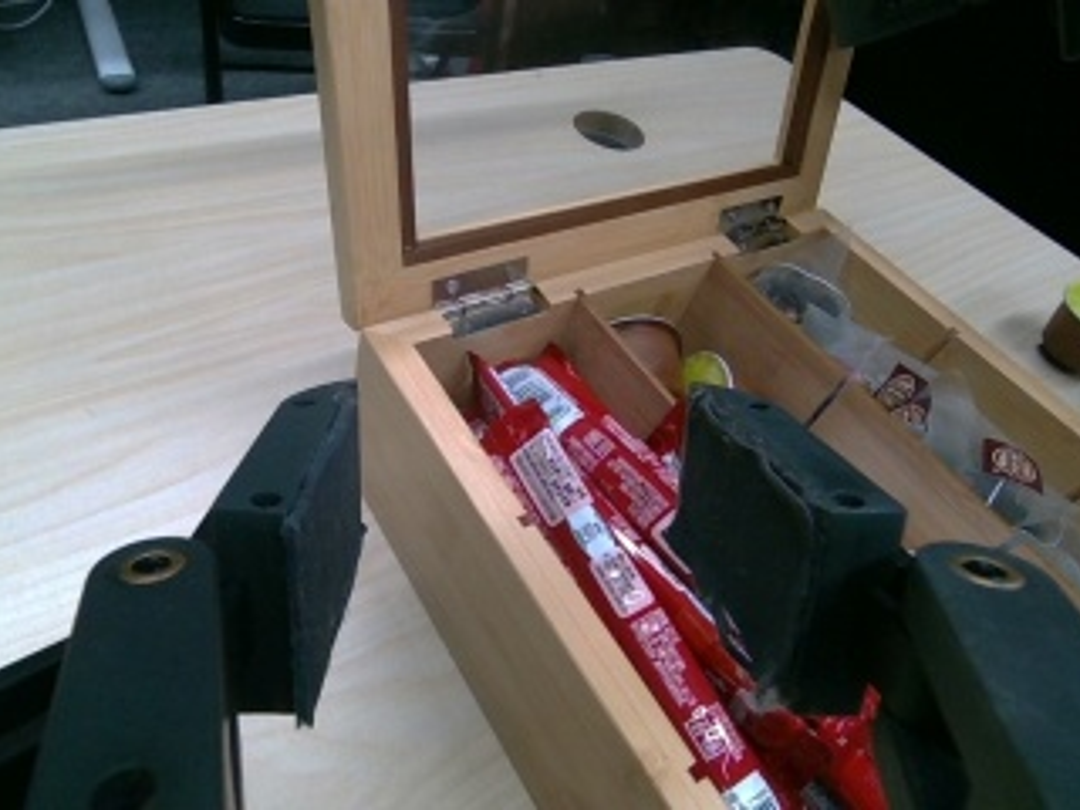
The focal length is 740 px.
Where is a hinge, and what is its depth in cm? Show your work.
Pixel: (484, 295)
Edge pixels: (477, 272), (493, 324)
Span in pixels = sqrt((493 - 477)**2 + (324 - 272)**2) = 54 px
Real span ~ 1.8 cm
Distance from the camera = focal length * real span / span in pixels = 740 * 1.8 / 54 = 24.7 cm
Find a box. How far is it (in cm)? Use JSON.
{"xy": [578, 194], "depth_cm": 26.3}
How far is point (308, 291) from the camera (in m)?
0.341
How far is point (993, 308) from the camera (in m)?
0.434
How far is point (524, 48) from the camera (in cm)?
23.0
